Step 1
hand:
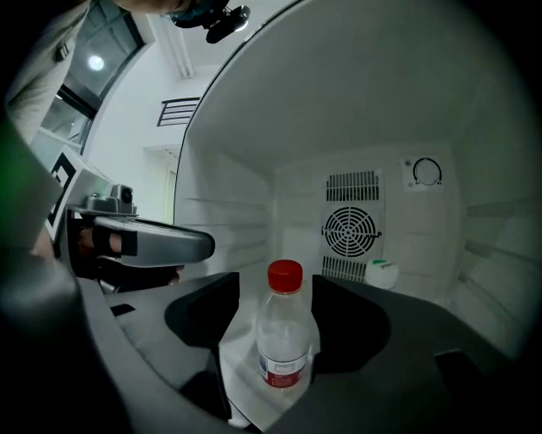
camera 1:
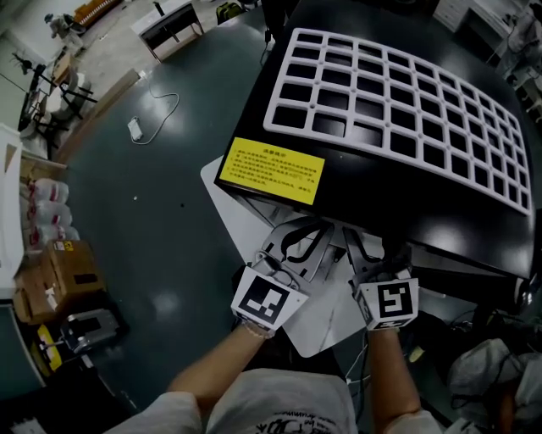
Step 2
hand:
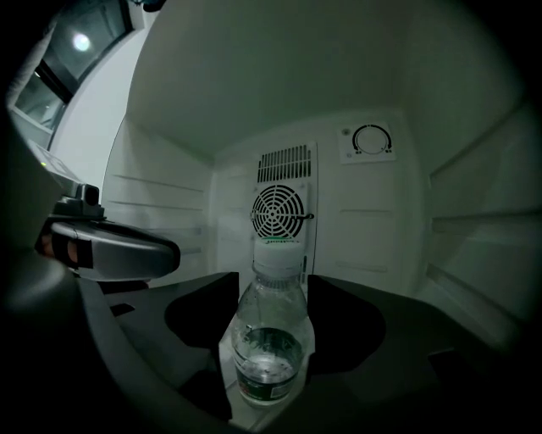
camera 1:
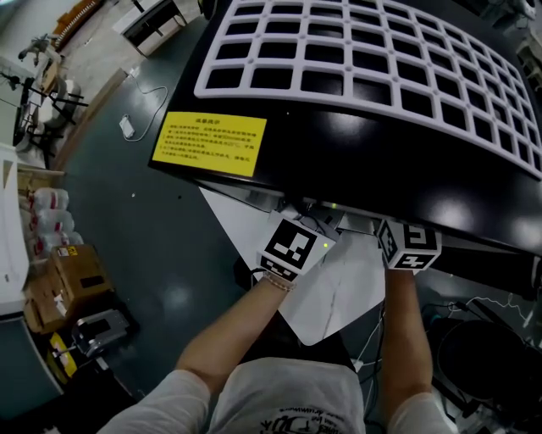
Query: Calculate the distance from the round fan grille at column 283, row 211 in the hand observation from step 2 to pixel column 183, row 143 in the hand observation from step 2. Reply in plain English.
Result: Straight-line distance, the round fan grille at column 283, row 211 in the hand observation from step 2 to pixel column 183, row 143 in the hand observation from step 2: 22.6 cm.
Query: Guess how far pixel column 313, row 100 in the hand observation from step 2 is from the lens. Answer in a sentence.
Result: From the lens, pixel column 313, row 100 in the hand observation from step 2 is about 11.9 cm away.
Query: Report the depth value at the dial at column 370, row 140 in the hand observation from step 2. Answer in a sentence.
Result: The camera is separated from the dial at column 370, row 140 in the hand observation from step 2 by 11.4 cm.
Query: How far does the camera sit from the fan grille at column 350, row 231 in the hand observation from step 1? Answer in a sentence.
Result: Looking through the camera, the fan grille at column 350, row 231 in the hand observation from step 1 is about 17.4 cm away.
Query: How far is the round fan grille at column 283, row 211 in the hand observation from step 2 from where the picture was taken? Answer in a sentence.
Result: The round fan grille at column 283, row 211 in the hand observation from step 2 sits 15.3 cm from the camera.
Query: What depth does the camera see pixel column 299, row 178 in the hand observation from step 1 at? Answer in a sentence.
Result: The range from the camera to pixel column 299, row 178 in the hand observation from step 1 is 24.5 cm.
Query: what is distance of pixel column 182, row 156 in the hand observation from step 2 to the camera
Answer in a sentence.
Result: Measured from the camera, pixel column 182, row 156 in the hand observation from step 2 is 20.3 cm away.
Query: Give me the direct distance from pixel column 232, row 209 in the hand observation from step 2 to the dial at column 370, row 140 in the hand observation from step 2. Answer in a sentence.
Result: Going straight from pixel column 232, row 209 in the hand observation from step 2 to the dial at column 370, row 140 in the hand observation from step 2 covers 22.0 cm.
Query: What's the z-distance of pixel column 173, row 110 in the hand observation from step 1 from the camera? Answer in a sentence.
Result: Measured from the camera, pixel column 173, row 110 in the hand observation from step 1 is 204.8 cm away.
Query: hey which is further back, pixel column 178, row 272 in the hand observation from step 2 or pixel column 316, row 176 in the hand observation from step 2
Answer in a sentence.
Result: Of pixel column 178, row 272 in the hand observation from step 2 and pixel column 316, row 176 in the hand observation from step 2, the one sitting further away is pixel column 178, row 272 in the hand observation from step 2.
